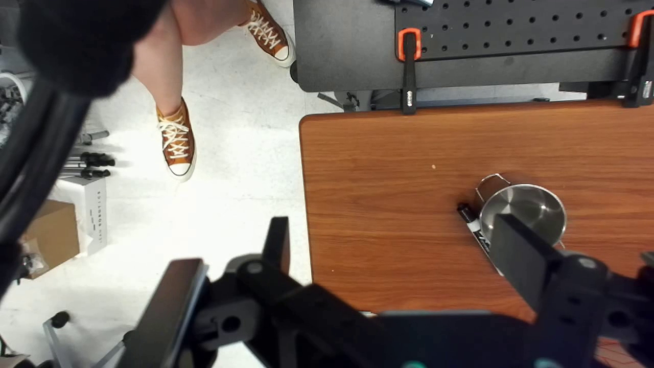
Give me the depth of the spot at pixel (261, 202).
around 158.6 cm
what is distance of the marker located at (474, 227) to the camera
around 53.2 cm
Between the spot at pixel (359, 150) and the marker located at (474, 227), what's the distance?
around 19.7 cm
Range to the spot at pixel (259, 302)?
around 10.4 cm
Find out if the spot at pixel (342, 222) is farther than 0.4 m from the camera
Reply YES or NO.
YES
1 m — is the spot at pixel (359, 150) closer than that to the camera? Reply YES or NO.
YES
